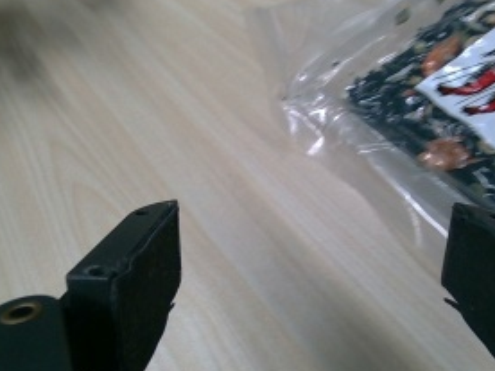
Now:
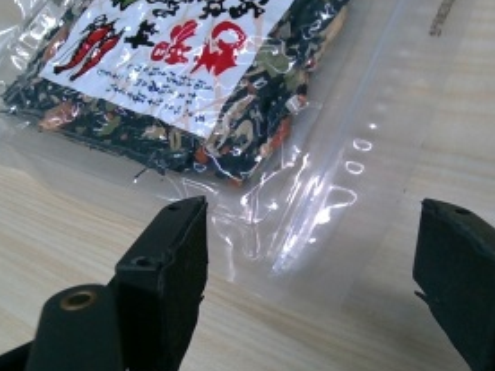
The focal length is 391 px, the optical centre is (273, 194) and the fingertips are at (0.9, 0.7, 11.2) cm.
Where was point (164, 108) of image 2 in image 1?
out of view
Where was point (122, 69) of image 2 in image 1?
out of view
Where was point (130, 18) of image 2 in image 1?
out of view
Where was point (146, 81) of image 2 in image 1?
out of view
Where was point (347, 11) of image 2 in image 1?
out of view
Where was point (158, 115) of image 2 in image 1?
out of view
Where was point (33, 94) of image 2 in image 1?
[404, 108]
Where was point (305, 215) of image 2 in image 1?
out of view
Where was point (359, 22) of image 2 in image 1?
out of view
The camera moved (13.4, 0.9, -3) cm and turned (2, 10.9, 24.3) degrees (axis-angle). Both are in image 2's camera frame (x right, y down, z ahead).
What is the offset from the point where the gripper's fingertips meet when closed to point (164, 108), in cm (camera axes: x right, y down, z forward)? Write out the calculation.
In image 1: out of view, so can't triangulate
Depth ≈ 17.3 cm
Right of the camera = (x − centre x) × depth ÷ focal length = (164 − 273) × 17.3 ÷ 391 = -4.8 cm
Down from the camera = (y − centre y) × depth ÷ focal length = (108 − 194) × 17.3 ÷ 391 = -3.8 cm
Offset = (right, down, depth) − fingertips = (-4.8, -3.8, 17.3) − (0.9, 0.7, 11.2) = (-5.7, -4.5, 6.1) cm
If I closed now, would that point be between the fingertips? no
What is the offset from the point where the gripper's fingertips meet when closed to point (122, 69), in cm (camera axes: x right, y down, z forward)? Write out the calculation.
In image 1: out of view, so can't triangulate
Depth ≈ 19.2 cm
Right of the camera = (x − centre x) × depth ÷ focal length = (122 − 273) × 19.2 ÷ 391 = -7.4 cm
Down from the camera = (y − centre y) × depth ÷ focal length = (69 − 194) × 19.2 ÷ 391 = -6.1 cm
Offset = (right, down, depth) − fingertips = (-7.4, -6.1, 19.2) − (0.9, 0.7, 11.2) = (-8.3, -6.8, 8.0) cm
If I closed now, would that point be between the fingertips? no
